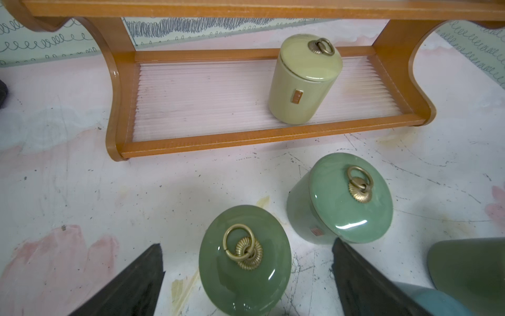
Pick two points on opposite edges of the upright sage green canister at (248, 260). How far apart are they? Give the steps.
Physical span ~ 7.3 cm
Opposite edges: (198, 260), (291, 260)
Apparent span = 291 - 198 = 93 px
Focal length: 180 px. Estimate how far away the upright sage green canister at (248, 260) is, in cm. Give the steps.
Distance = focal length * physical span / apparent span = 180 * 7.3 / 93 = 14.1 cm
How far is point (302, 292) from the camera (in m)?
0.200
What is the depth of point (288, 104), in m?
0.241
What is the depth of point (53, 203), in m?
0.212
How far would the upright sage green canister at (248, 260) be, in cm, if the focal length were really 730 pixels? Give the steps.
Distance = focal length * physical span / apparent span = 730 * 7.3 / 93 = 57.3 cm
